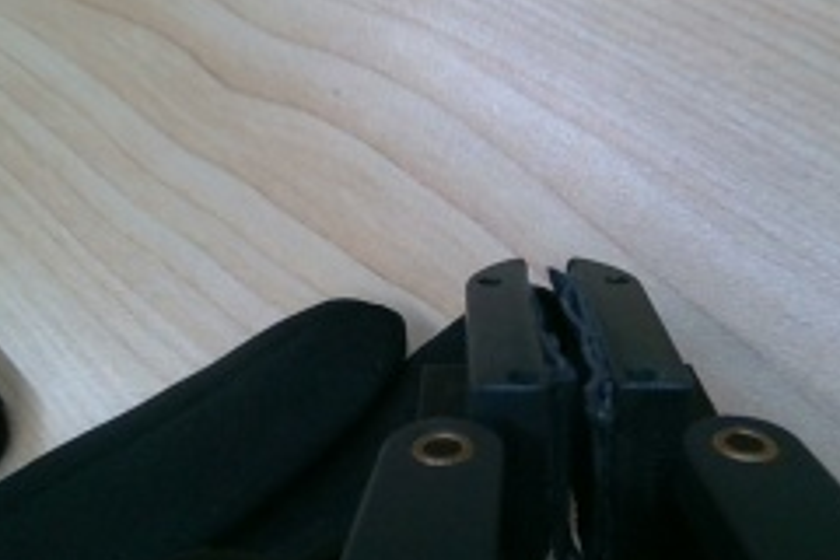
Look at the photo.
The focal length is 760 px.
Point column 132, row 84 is 0 cm above the work surface.
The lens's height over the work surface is 12 cm.
